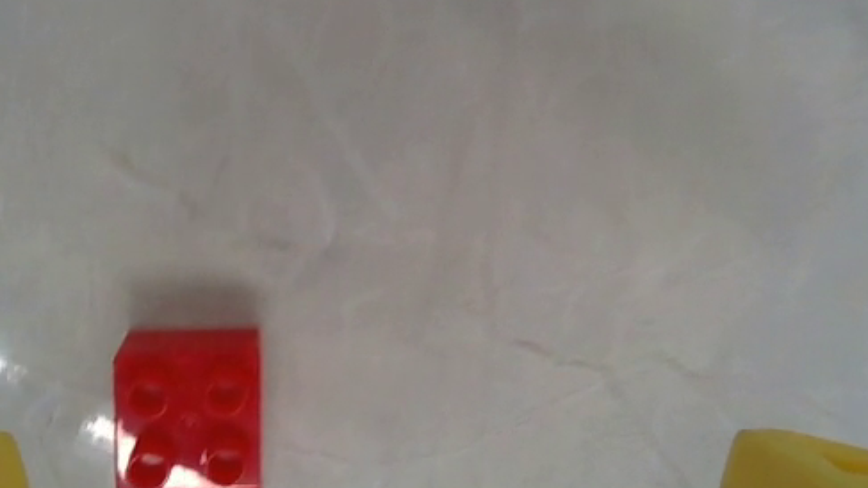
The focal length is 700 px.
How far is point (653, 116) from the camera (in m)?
0.18
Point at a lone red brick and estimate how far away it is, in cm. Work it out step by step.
Location: (188, 430)
Edges: (114, 425), (261, 425)
Span in pixels = 261 - 114 = 147 px
True span ≈ 3.1 cm
Distance = focal length * true span / span in pixels = 700 * 3.1 / 147 = 14.8 cm
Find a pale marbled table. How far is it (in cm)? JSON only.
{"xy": [556, 129], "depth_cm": 17.7}
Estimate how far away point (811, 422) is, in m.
0.20
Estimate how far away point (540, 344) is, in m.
0.18
